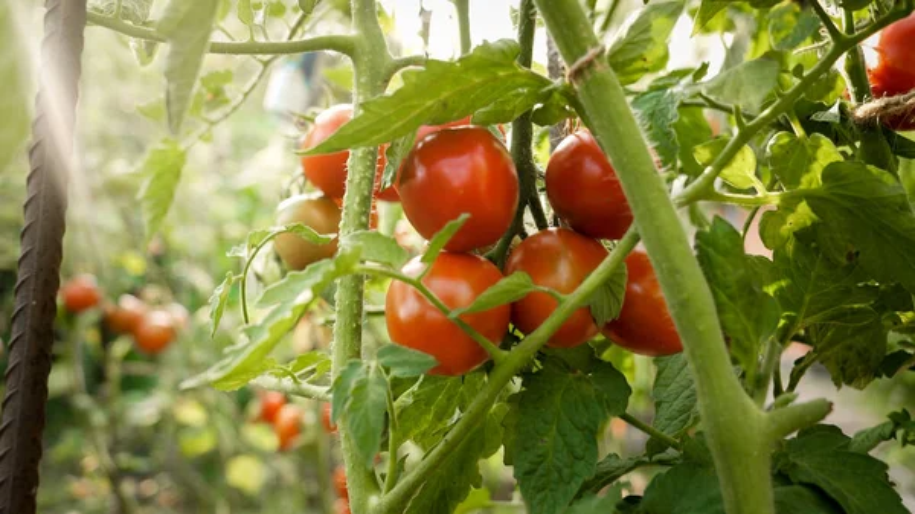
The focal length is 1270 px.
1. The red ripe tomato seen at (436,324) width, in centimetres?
6.0 cm.
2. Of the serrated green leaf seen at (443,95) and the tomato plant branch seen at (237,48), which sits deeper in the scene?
The tomato plant branch.
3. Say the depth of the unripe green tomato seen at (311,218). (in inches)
32.2 in.
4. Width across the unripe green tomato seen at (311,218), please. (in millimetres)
51 mm.
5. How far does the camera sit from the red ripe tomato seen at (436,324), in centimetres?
60.3 cm.
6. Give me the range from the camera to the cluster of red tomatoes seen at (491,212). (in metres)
0.631 m.
